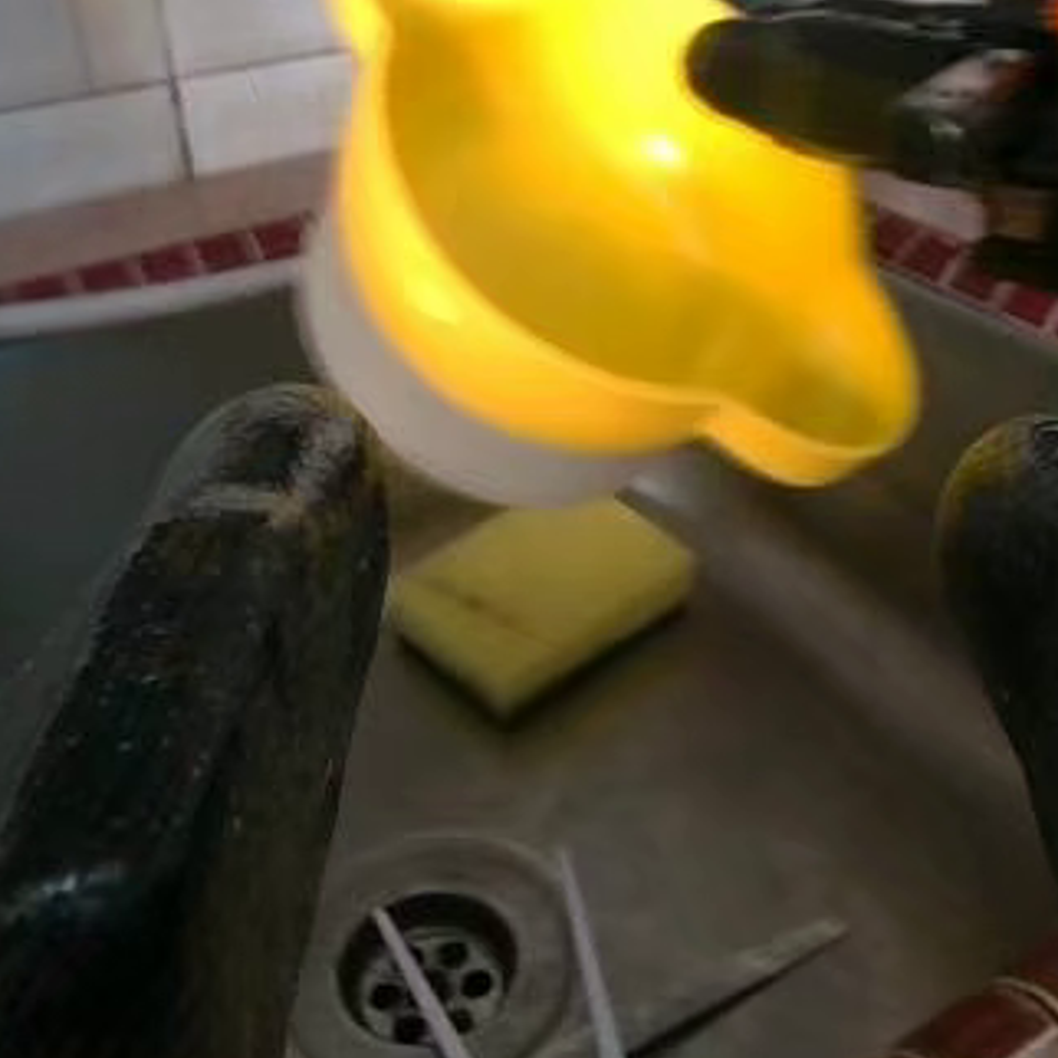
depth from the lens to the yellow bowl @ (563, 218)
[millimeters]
280 millimeters
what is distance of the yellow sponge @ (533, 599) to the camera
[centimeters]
47.6 centimeters
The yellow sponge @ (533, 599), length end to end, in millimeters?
98 millimeters
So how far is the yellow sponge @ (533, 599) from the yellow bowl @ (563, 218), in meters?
0.228 meters
